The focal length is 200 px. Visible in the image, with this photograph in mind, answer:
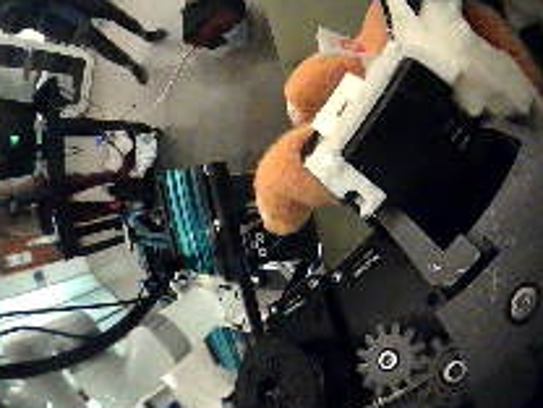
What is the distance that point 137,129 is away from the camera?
1.10 meters

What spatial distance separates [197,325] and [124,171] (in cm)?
128.9

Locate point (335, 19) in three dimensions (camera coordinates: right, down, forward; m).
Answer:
(0.208, -0.531, 0.402)

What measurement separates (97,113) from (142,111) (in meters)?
1.35

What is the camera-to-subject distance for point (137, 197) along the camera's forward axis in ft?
4.28

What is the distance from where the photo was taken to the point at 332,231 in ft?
1.92

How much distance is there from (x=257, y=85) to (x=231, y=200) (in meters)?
0.95

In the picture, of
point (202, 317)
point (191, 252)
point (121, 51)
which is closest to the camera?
point (202, 317)

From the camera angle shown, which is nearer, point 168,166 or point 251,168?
point 251,168

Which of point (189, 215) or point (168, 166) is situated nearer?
point (189, 215)

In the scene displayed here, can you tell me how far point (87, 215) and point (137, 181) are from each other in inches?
25.80

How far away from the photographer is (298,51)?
48.2 cm

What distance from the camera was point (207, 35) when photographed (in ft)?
2.54

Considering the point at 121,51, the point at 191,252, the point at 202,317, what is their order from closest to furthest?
the point at 202,317
the point at 191,252
the point at 121,51

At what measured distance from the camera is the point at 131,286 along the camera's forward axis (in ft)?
8.19

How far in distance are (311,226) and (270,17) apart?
77.3cm

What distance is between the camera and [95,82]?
1.91 metres

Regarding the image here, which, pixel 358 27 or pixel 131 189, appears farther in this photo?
pixel 131 189

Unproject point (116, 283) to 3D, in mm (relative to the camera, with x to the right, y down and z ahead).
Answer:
(-2705, 1592, 2848)

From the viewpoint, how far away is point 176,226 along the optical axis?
0.44 meters

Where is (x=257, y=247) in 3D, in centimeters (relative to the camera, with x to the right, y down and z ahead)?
(-2.9, 9.2, 41.7)

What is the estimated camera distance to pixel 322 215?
586 mm

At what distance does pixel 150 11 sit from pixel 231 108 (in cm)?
181.9
